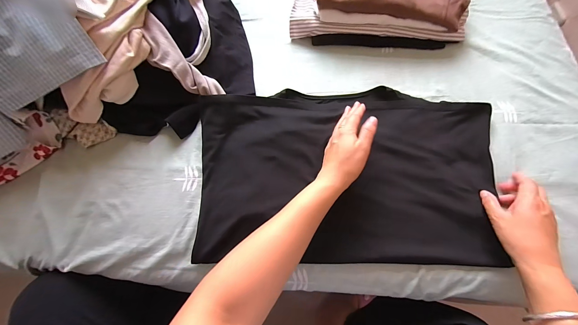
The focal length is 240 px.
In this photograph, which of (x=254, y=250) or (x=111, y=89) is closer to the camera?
(x=254, y=250)

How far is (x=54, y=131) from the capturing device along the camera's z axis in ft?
1.450

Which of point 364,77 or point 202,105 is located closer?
point 202,105

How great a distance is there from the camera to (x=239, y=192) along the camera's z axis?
39.5 centimetres

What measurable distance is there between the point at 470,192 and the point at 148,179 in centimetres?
53.7

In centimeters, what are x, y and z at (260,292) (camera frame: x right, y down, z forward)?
(-3.1, 14.4, 26.8)

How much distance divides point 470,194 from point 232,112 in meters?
0.416

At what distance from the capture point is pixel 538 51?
0.487 m

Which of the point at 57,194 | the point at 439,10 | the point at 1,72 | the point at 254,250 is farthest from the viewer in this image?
the point at 439,10

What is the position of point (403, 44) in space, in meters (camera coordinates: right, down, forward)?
(0.243, -0.251, 0.514)

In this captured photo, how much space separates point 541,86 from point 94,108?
81.9cm

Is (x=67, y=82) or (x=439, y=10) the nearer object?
(x=67, y=82)

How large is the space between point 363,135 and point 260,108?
198 mm

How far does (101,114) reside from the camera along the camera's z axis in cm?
43.8

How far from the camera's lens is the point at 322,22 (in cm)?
49.2

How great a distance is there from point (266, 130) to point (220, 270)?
24.4 cm

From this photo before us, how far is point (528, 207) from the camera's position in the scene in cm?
32.4

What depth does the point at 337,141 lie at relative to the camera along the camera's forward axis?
1.172ft

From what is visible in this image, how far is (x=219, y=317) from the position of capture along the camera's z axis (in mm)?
235

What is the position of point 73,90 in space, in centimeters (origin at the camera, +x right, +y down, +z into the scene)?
(-35.5, -11.8, 40.0)

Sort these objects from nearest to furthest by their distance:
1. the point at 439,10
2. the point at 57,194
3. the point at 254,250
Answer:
the point at 254,250 → the point at 57,194 → the point at 439,10

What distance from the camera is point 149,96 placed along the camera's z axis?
1.442ft

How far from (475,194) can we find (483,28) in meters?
0.379
